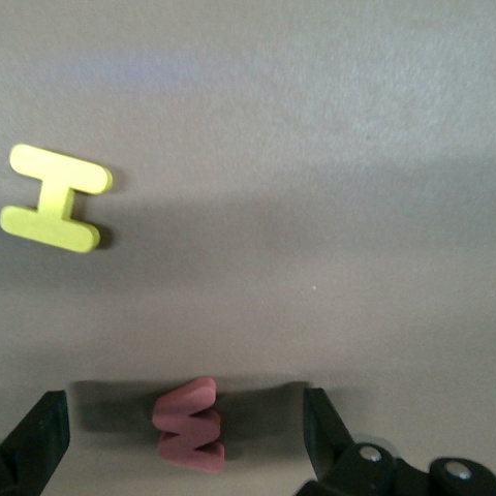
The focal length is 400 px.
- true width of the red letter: 2.2 cm
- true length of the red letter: 3.2 cm
